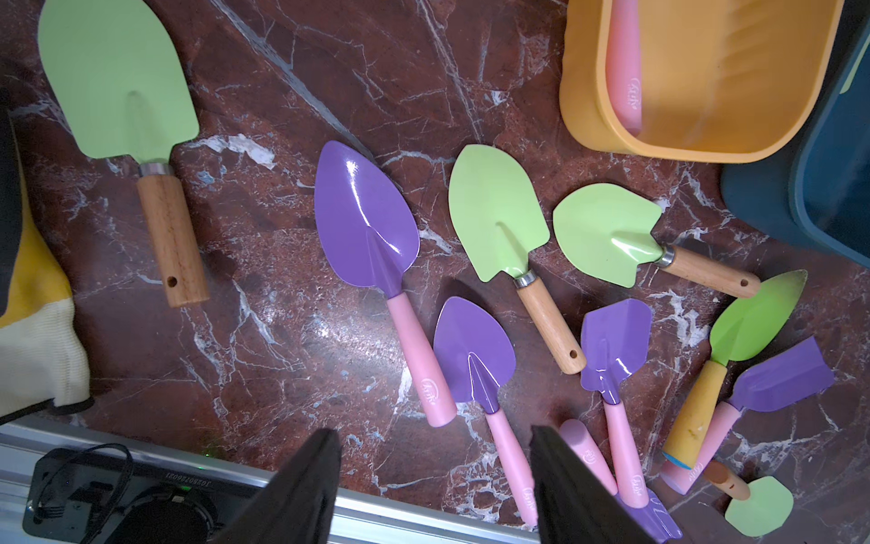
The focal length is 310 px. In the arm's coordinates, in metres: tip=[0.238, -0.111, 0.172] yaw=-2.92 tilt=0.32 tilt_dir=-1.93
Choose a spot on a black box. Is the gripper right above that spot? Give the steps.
Black box: pixel (123, 499)
Where the gripper would land: (399, 299)
Error right in the image ≈ -0.220 m
Error up in the image ≈ -0.142 m
Image right, in the arm's axes = (cos(yaw), sin(yaw)) = (cos(-2.92), sin(-2.92)) = (-0.976, -0.220)
Image up, in the arm's axes = (-sin(yaw), cos(yaw)) = (0.220, -0.976)
Move = error right × image right + error up × image up = -0.220 × (-0.976, -0.220) + (-0.142) × (0.220, -0.976) = (0.183, 0.187) m
New position = tip + move = (0.238, -0.111) + (0.183, 0.187) = (0.421, 0.076) m
Length of the move = √(0.183² + 0.187²) = 0.262 m
Lined up (within 0.02 m)? 0.262 ≥ 0.02, so no
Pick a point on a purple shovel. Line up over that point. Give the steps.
Purple shovel: pixel (365, 221)
Where the gripper would land: (399, 299)
Error right in the image ≈ -0.024 m
Error up in the image ≈ 0.057 m
Image right, in the arm's axes = (cos(yaw), sin(yaw)) = (cos(-2.92), sin(-2.92)) = (-0.976, -0.220)
Image up, in the arm's axes = (-sin(yaw), cos(yaw)) = (0.220, -0.976)
Move = error right × image right + error up × image up = -0.024 × (-0.976, -0.220) + 0.057 × (0.220, -0.976) = (0.036, -0.050) m
New position = tip + move = (0.238, -0.111) + (0.036, -0.050) = (0.274, -0.161) m
Length of the move = √(0.036² + (-0.050)²) = 0.062 m
Lined up before the move (within 0.02 m)? 0.062 ≥ 0.02, so no
